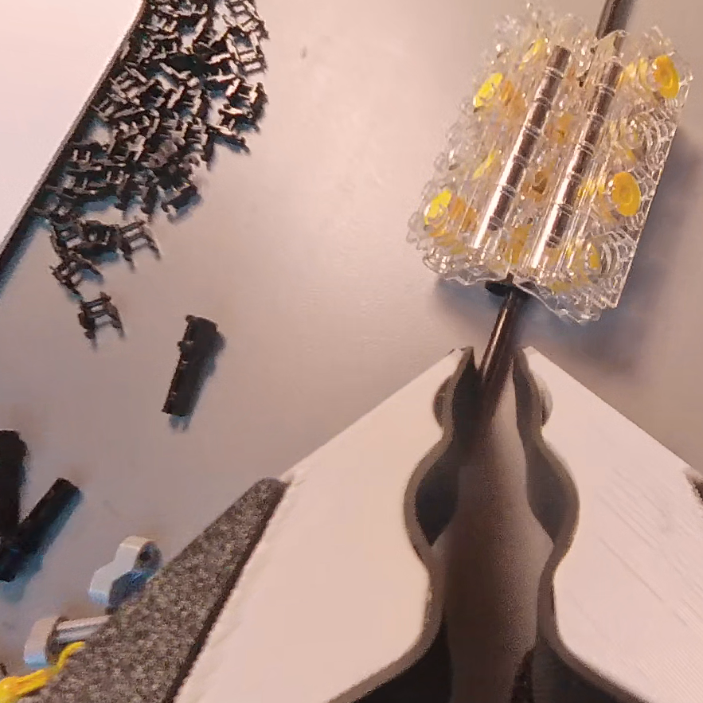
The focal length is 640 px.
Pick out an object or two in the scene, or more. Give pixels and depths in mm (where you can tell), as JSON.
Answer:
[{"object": "black axle", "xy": [499, 324], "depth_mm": 152}, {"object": "clear block", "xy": [554, 167]}]

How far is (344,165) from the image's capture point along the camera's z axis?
18.1cm

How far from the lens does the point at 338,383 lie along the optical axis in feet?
0.53

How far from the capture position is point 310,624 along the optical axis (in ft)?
0.24

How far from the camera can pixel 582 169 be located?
14.1 cm

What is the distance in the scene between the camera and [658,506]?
3.22 inches

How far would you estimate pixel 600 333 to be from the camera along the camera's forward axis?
14.8cm

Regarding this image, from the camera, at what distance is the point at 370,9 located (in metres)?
0.20

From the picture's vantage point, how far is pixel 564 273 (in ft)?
0.45

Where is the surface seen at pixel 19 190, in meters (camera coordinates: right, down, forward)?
(-0.080, -0.039, 0.196)

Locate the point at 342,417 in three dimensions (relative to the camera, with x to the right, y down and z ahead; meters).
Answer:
(0.000, 0.017, 0.158)
